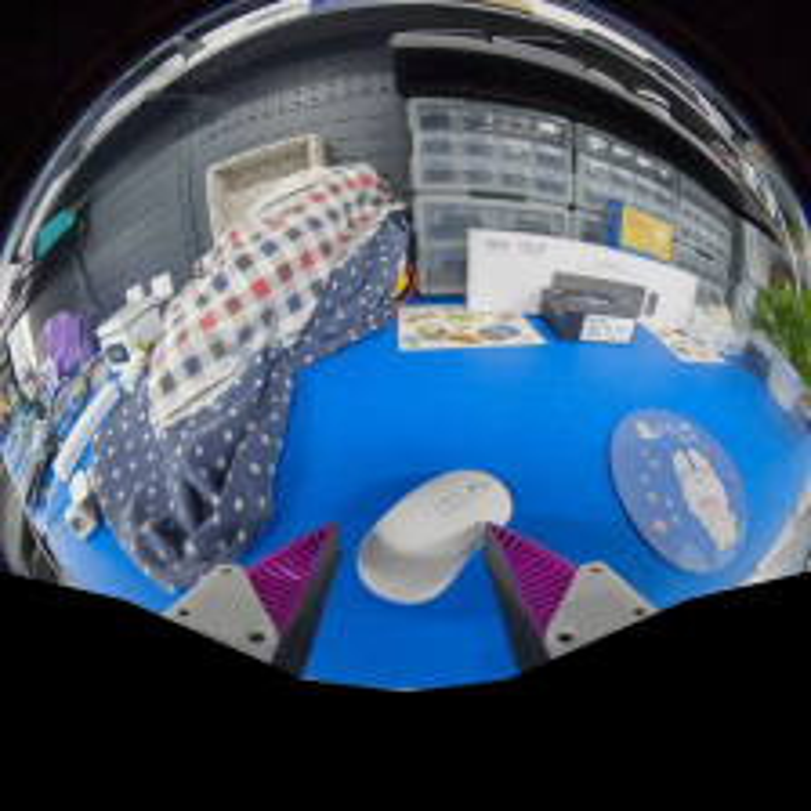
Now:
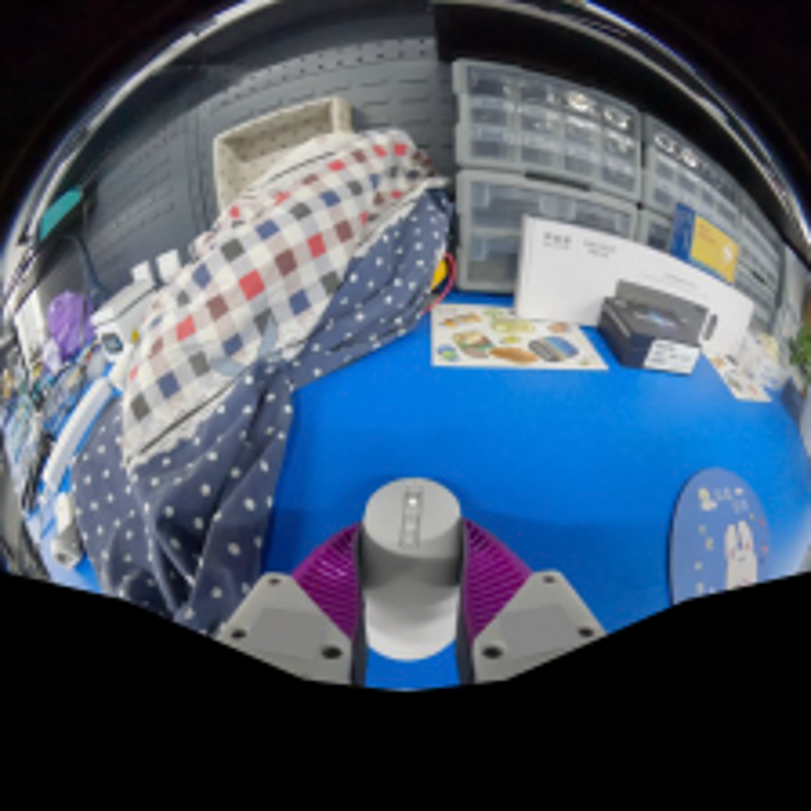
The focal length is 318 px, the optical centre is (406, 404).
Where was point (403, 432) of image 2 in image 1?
[379, 394]
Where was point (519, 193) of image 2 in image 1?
[465, 210]
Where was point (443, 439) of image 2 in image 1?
[409, 396]
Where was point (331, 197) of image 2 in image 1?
[315, 222]
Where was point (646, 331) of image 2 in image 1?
[578, 309]
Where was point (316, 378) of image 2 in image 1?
[308, 364]
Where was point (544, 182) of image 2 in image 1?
[486, 198]
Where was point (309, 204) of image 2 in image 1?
[299, 228]
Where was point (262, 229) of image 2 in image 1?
[265, 247]
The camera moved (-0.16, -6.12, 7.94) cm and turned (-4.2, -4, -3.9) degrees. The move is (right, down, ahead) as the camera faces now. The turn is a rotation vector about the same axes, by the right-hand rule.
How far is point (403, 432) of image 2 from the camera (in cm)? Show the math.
Same point in image 1: (379, 394)
Lens distortion: small
Corrected for the turn = (379, 394) rotated by (4.2, 4, 3.9) degrees = (403, 370)
Shift in y = 370 - 432 = -62 px
Pixels from centre = 370 - 404 = -34 px
Depth = (focal length · move down - pixels from centre · move ahead) / shift = (318 · (-6.12) - (-34) · 7.94) / (-62) = (-1946.16 - (-269.96)) / (-62) = -1676.2 / (-62) = 27.0 cm
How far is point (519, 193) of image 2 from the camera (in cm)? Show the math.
Same point in image 1: (465, 210)
Lens distortion: too large to triangulate
Depth by eye ≈ 33.6 cm
